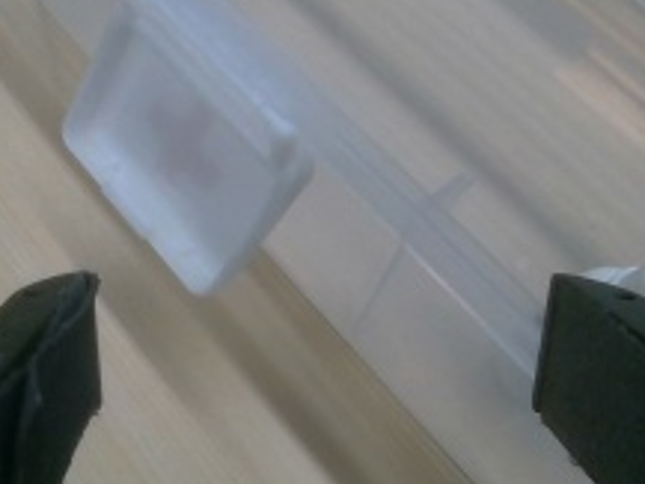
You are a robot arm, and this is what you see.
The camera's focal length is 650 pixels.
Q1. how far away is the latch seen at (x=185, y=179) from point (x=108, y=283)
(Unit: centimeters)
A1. They're about 6.9 cm apart.

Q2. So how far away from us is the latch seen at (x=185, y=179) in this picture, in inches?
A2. It's roughly 6.7 in from the lens.

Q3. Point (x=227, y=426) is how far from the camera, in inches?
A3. I'd say 8.1 in.

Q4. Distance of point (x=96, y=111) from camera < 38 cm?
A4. yes

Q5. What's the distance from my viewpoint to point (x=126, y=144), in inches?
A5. Approximately 7.0 in.

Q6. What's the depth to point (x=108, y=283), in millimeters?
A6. I'd say 219 mm.

